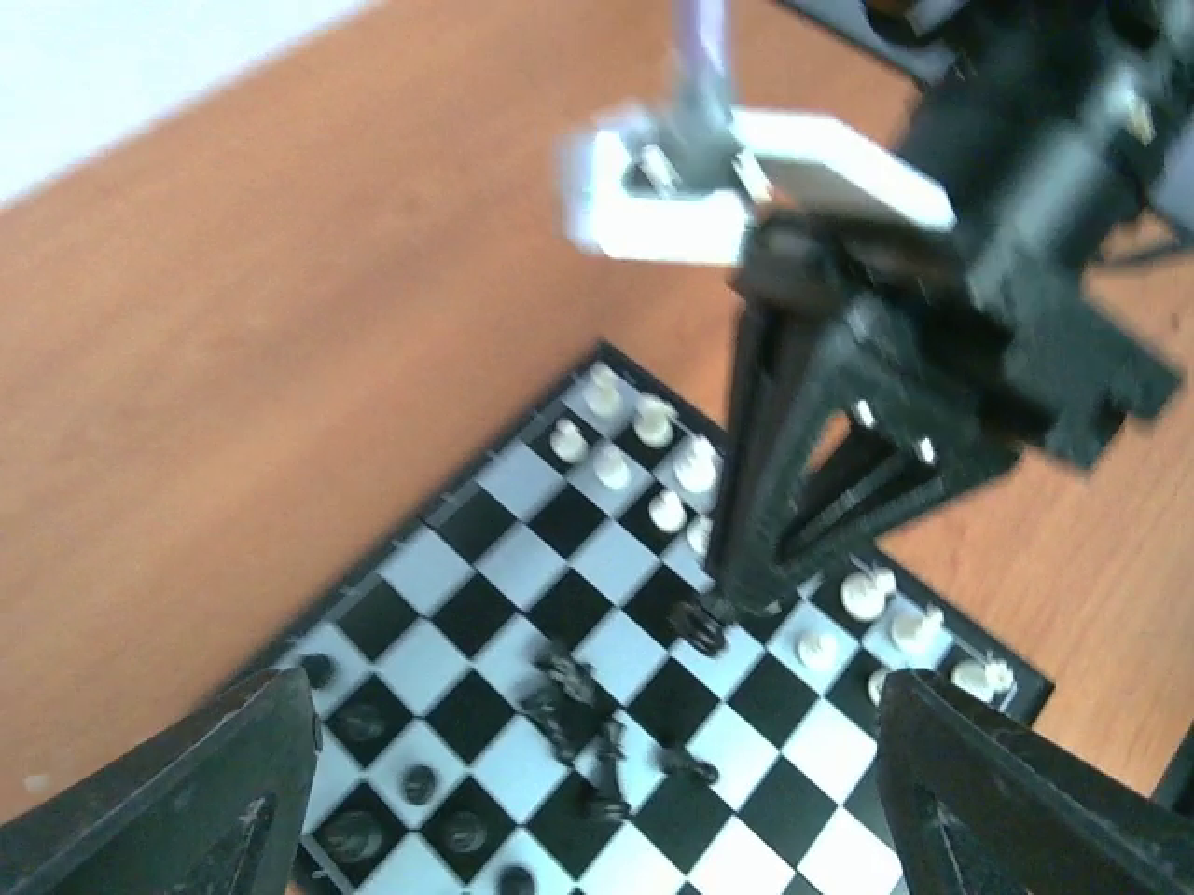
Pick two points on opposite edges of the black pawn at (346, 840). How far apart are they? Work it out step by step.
True size ≈ 2.3 cm
Edge pixels: (327, 850), (377, 825)
Size in pixels = √((377 - 327)² + (850 - 825)²) = 56 px
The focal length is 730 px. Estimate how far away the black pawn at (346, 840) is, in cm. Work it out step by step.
Distance from the camera = focal length · true size / size in pixels = 730 · 2.3 / 56 = 30.0 cm
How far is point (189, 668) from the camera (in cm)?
34.5
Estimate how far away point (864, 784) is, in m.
0.310
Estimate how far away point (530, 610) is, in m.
0.342
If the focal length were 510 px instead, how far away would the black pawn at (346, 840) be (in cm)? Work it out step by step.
Distance from the camera = focal length · true size / size in pixels = 510 · 2.3 / 56 = 20.9 cm
